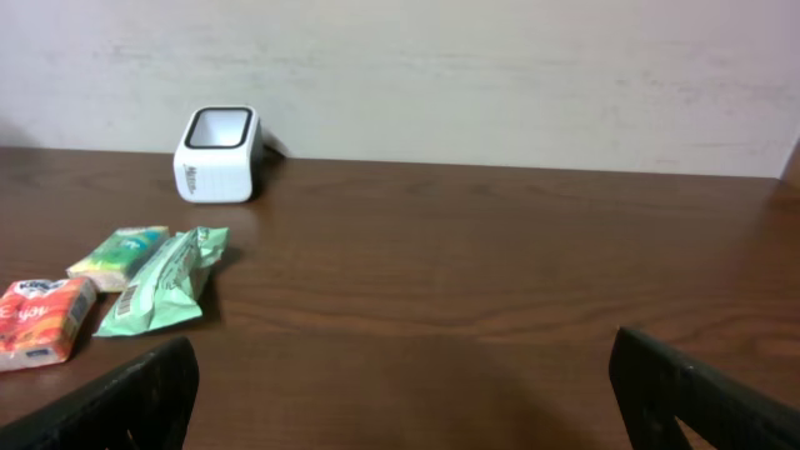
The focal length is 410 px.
1. Length of the green packet at <156, 301> (longest side)?
A) 10.5 cm B) 20.6 cm
A
